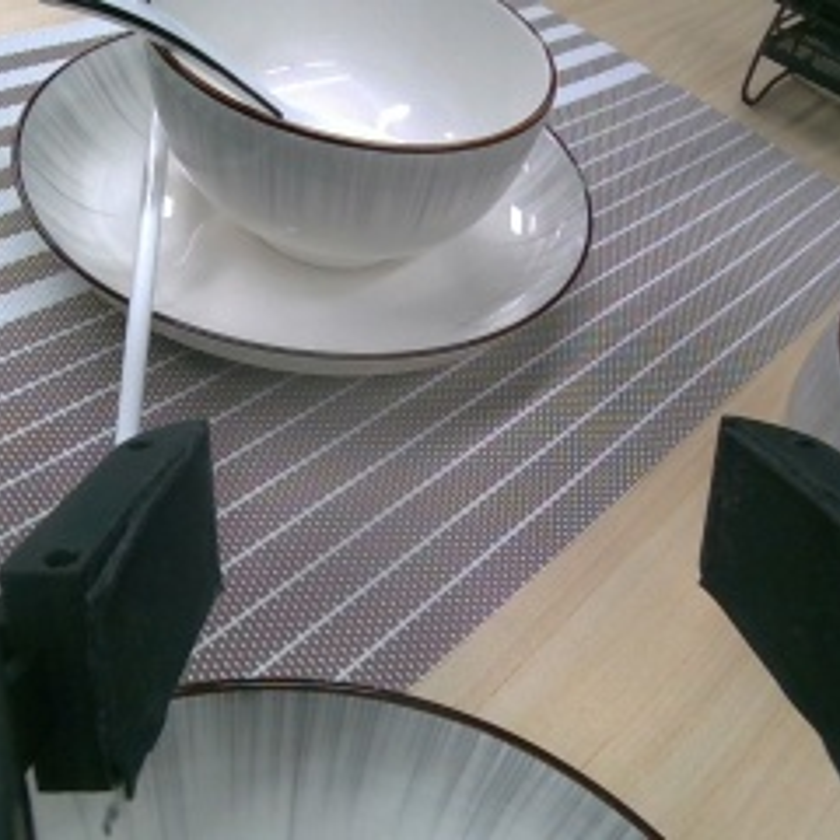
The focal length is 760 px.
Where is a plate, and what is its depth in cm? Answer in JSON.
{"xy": [267, 309], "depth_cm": 23.1}
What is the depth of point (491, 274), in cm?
25.4
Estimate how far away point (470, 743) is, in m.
0.131
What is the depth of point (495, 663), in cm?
18.3
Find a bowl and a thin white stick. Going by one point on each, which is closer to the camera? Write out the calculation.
Bowl: at (418, 78), depth: about 25.2 cm
Thin white stick: at (155, 190), depth: about 20.7 cm
Depths: 20.7 < 25.2
Answer: thin white stick
